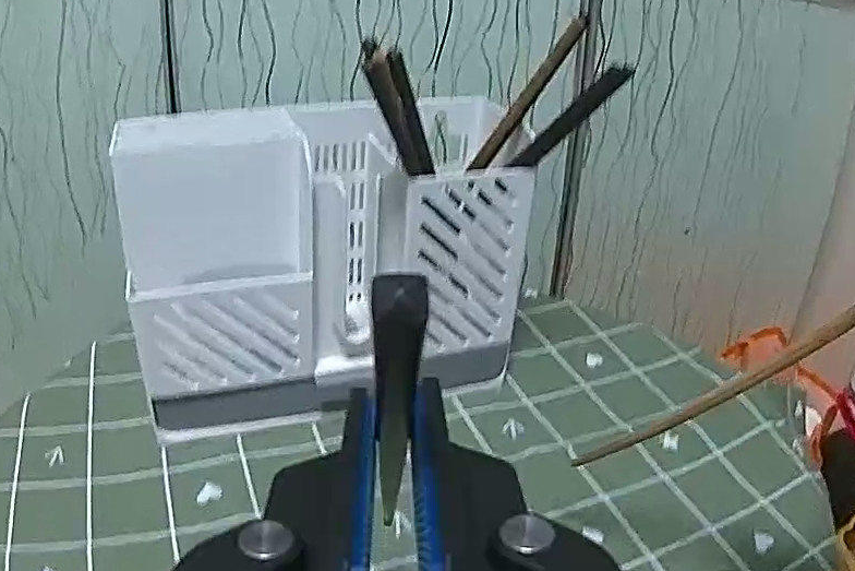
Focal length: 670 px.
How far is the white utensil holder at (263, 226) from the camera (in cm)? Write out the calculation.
Physical size ≈ 23.9 cm
Opposite edges: (128, 281), (527, 233)
Size in the image = sqrt((527 - 128)^2 + (281 - 233)^2) = 402 px
Depth = focal length * physical size / size in the image = 670 * 23.9 / 402 = 39.8 cm
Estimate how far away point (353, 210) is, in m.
0.369
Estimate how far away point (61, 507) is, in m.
0.339
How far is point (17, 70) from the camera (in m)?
0.656
